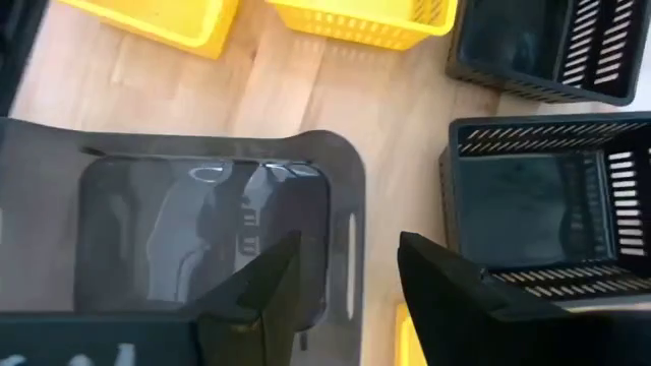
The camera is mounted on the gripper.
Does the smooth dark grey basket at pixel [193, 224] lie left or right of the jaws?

left

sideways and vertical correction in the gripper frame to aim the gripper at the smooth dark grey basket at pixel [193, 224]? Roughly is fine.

left 10cm; down 5cm

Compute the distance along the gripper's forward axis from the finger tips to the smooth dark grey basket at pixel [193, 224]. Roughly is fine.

11cm

